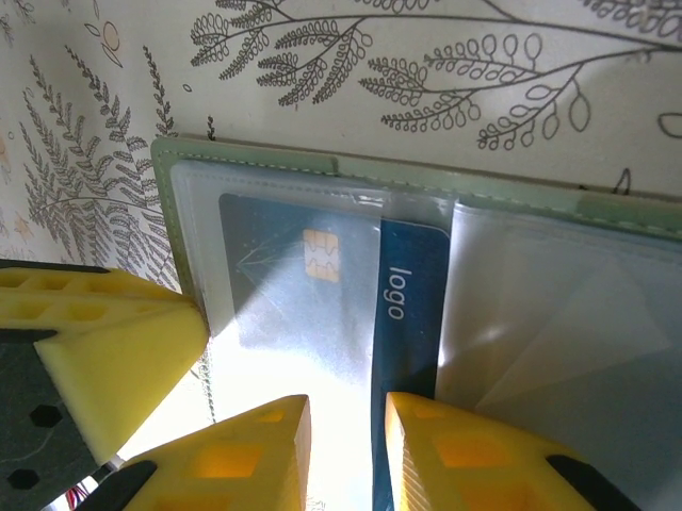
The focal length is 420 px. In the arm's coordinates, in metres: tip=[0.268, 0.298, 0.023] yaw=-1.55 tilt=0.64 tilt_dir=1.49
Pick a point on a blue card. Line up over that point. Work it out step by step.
Blue card: pixel (410, 309)
Spot straight below the gripper: (370, 392)
Error right in the image ~ 0.011 m
Error up in the image ~ 0.027 m
Image right, in the arm's axes = (cos(yaw), sin(yaw)) = (cos(-1.55), sin(-1.55)) = (0.021, -1.000)
Image up, in the arm's axes = (-sin(yaw), cos(yaw)) = (1.000, 0.021)
Move = error right * image right + error up * image up = 0.011 * (0.021, -1.000) + 0.027 * (1.000, 0.021) = (0.027, -0.010) m
New position = tip + move = (0.268, 0.298) + (0.027, -0.010) = (0.295, 0.288) m
Length of the move = sqrt(0.027**2 + (-0.010)**2) = 0.029 m
Lined up to begin with (within 0.02 m)? 0.029 >= 0.02, so no
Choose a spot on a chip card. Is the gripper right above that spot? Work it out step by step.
Chip card: pixel (289, 277)
Spot straight below the gripper: (370, 392)
Error right in the image ~ -0.021 m
Error up in the image ~ 0.025 m
Image right, in the arm's axes = (cos(yaw), sin(yaw)) = (cos(-1.55), sin(-1.55)) = (0.021, -1.000)
Image up, in the arm's axes = (-sin(yaw), cos(yaw)) = (1.000, 0.021)
Move = error right * image right + error up * image up = -0.021 * (0.021, -1.000) + 0.025 * (1.000, 0.021) = (0.025, 0.022) m
New position = tip + move = (0.268, 0.298) + (0.025, 0.022) = (0.293, 0.320) m
Length of the move = sqrt(0.025**2 + 0.022**2) = 0.033 m
Lined up (within 0.02 m)? 0.033 >= 0.02, so no
